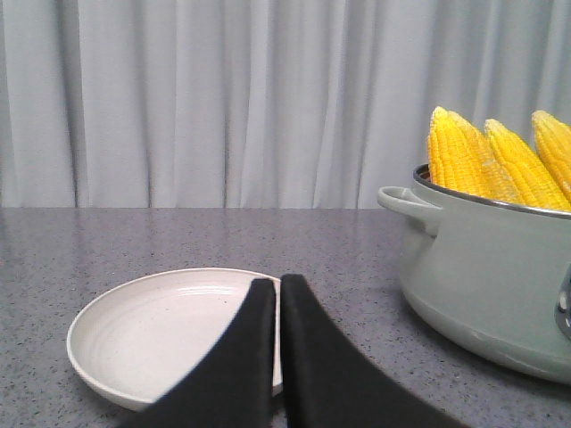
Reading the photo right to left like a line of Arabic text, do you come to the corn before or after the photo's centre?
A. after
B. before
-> B. before
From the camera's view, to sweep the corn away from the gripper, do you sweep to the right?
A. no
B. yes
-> B. yes
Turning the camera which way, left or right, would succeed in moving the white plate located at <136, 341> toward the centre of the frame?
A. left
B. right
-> A. left
